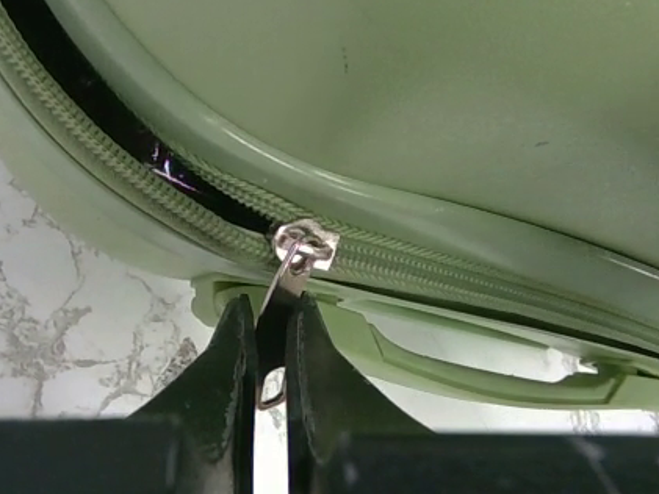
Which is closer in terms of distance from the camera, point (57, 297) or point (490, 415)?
point (57, 297)

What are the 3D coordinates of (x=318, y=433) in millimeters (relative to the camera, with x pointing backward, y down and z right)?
(-71, 21, -1)

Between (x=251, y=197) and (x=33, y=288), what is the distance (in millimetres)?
129

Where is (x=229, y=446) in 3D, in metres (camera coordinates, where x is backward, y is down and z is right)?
(-0.065, 0.021, -0.011)

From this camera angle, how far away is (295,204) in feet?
0.41

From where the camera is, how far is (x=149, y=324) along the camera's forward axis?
0.23 meters

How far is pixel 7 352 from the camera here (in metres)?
0.20

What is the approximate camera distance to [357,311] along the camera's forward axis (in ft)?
0.57

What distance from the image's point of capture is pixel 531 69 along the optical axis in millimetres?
104

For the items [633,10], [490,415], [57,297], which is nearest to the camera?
[633,10]

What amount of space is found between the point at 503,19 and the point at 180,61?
0.180ft

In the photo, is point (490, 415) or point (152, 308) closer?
point (152, 308)

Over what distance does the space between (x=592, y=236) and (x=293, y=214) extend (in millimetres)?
65

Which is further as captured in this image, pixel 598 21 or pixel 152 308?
pixel 152 308

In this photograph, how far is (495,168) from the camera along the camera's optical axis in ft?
0.40

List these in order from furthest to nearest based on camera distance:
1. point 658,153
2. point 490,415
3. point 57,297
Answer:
point 490,415 → point 57,297 → point 658,153

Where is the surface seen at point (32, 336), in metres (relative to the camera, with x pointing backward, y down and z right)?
(-0.208, 0.032, -0.105)

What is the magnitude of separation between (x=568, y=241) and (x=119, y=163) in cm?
9.6

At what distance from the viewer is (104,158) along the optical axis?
0.11 metres

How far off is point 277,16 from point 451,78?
3.1 cm

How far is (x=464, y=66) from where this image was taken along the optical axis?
0.343 ft

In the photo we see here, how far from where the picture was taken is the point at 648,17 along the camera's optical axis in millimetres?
96

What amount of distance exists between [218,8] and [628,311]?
0.388ft
